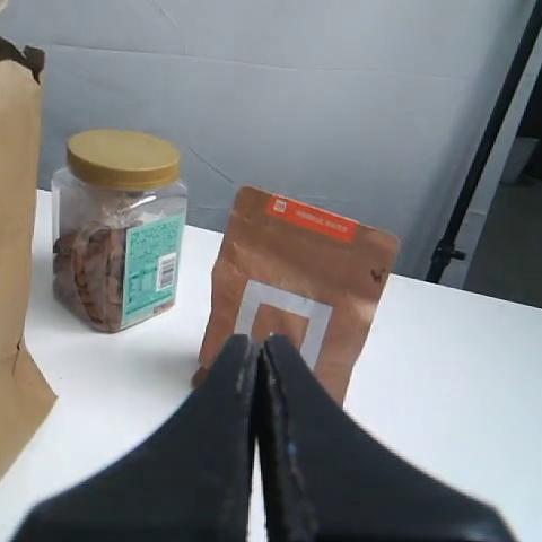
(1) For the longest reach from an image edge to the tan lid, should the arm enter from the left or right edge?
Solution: right
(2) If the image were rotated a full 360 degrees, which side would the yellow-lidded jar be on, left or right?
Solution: left
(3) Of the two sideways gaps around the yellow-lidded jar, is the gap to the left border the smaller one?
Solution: yes
